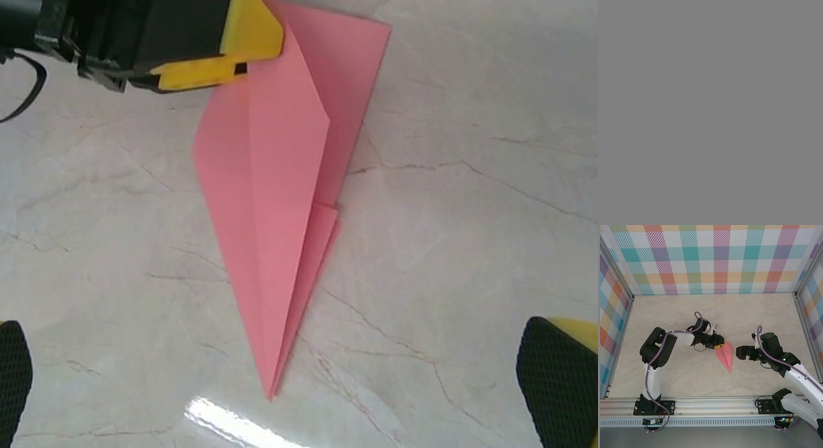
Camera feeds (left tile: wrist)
Along the gripper's pointing direction, the plane at pixel column 278, row 177 lies ahead of the fingertips by 14.4 centimetres.
Measured sideways from the fingers, the position of the plane at pixel column 278, row 177 is 0.4 centimetres right.
